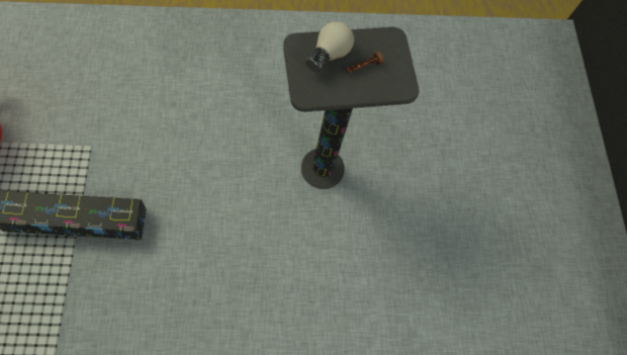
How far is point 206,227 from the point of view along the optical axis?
0.719 meters

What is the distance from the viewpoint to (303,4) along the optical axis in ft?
5.860

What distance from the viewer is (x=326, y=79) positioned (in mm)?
526

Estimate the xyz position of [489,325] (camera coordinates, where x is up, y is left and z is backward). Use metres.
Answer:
(-0.183, -0.216, -0.706)

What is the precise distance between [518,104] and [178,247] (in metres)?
0.525

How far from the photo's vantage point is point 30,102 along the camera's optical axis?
763 millimetres

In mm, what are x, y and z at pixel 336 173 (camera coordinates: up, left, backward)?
(5, -31, -756)

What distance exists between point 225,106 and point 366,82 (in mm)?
312

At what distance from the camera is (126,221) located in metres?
0.672

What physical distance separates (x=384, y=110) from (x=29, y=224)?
0.488 m

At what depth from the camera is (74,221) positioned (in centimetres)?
66.7

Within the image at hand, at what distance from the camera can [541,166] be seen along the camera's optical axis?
79.8cm

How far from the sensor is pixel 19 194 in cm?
67.3

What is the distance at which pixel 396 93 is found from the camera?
52.7 centimetres

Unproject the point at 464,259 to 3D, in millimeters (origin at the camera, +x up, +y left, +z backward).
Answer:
(-106, -194, -735)
